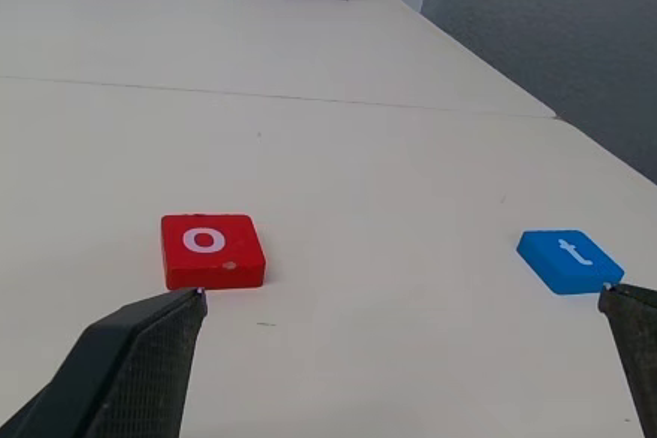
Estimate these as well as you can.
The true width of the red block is 0.03 metres.
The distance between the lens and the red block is 0.20 metres.
